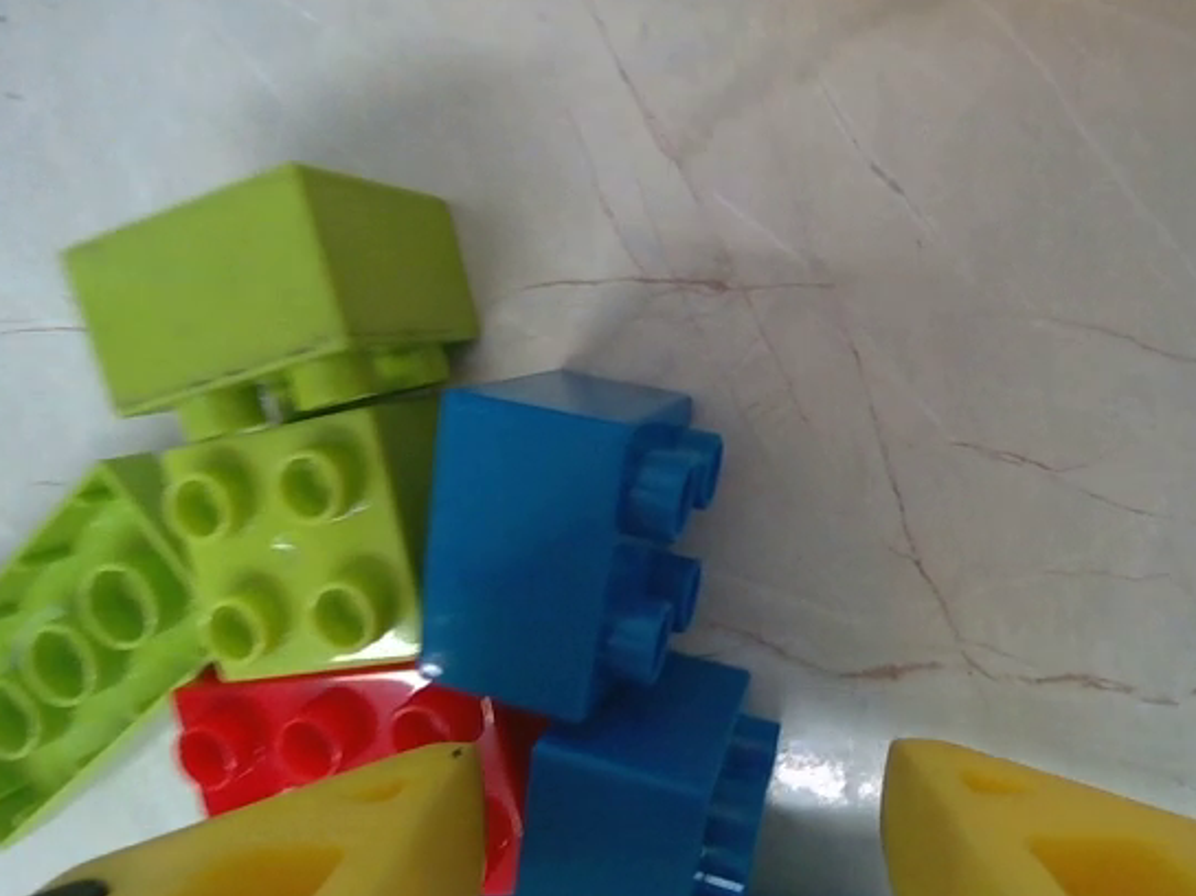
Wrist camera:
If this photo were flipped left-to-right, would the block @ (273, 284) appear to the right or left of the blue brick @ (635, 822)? right
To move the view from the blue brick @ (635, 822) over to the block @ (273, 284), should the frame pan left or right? left
